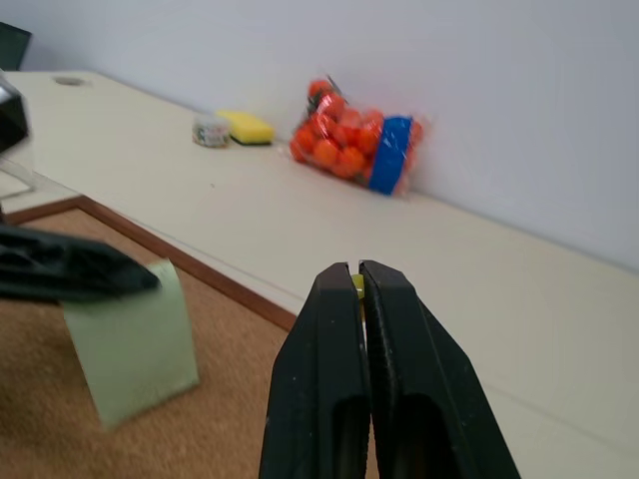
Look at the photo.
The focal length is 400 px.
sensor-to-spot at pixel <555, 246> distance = 57.3 cm
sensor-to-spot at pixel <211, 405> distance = 21.5 cm
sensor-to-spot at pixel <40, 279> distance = 15.4 cm
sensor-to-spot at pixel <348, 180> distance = 62.2 cm
